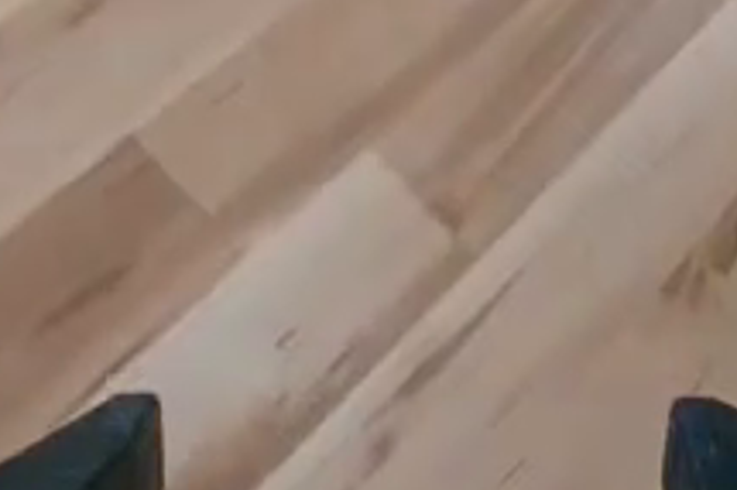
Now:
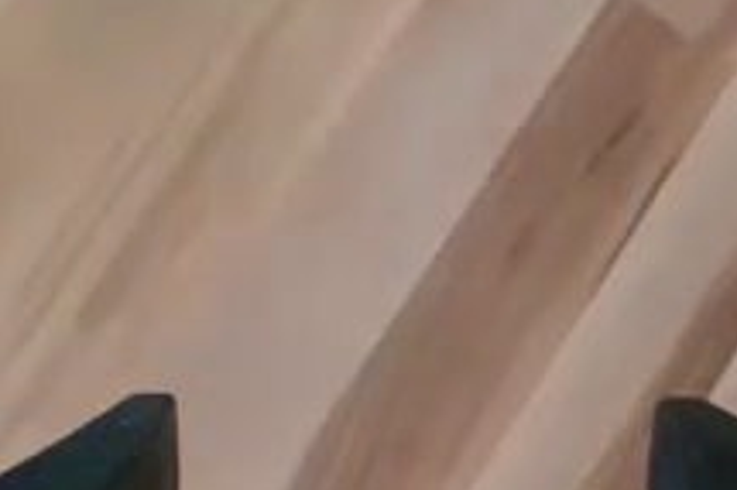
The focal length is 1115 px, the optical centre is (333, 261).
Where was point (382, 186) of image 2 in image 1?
out of view
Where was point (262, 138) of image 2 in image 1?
out of view
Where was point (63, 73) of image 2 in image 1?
out of view
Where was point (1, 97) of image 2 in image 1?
out of view
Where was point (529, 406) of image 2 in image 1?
out of view
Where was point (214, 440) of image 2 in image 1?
out of view
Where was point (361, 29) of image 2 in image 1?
out of view
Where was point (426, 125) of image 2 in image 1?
out of view
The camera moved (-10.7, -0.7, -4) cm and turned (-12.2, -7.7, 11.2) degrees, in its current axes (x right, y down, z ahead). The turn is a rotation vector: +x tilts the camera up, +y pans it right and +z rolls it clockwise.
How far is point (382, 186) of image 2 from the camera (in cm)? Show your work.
Same point in image 1: out of view, so can't triangulate
Estimated depth ~ 30.6 cm
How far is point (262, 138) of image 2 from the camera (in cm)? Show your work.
Same point in image 1: out of view, so can't triangulate
Estimated depth ~ 30.2 cm
